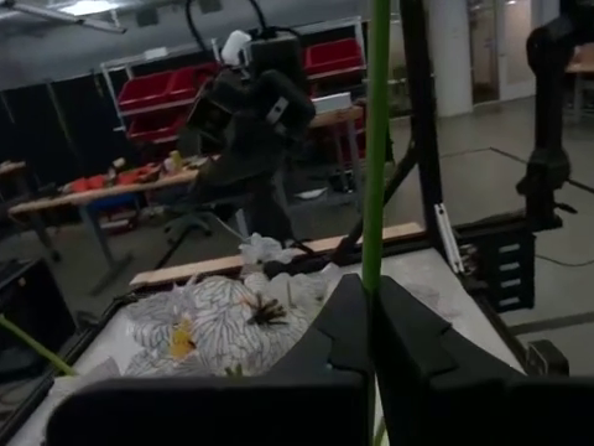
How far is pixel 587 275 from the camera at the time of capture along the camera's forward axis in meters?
1.991

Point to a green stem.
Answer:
(375,149)

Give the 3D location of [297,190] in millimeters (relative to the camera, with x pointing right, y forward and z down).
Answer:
(13, 3393, -275)

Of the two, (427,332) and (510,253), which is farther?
(510,253)

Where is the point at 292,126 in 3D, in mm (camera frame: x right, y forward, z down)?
(-3, 396, -94)

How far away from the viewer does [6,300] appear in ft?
7.430

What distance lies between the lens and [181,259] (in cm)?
355.2

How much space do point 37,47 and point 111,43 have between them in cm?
78.6

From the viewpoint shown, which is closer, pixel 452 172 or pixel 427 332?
pixel 427 332

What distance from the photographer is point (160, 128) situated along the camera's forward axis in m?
4.348

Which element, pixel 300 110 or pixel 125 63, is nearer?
pixel 300 110

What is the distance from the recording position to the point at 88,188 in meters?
3.151

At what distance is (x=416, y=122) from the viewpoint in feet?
2.550

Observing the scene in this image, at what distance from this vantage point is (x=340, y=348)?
0.065m

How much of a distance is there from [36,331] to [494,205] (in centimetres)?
321.6

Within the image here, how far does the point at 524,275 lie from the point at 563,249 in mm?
1794

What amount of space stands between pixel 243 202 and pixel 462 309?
0.419 meters

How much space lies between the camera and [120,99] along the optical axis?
4332mm
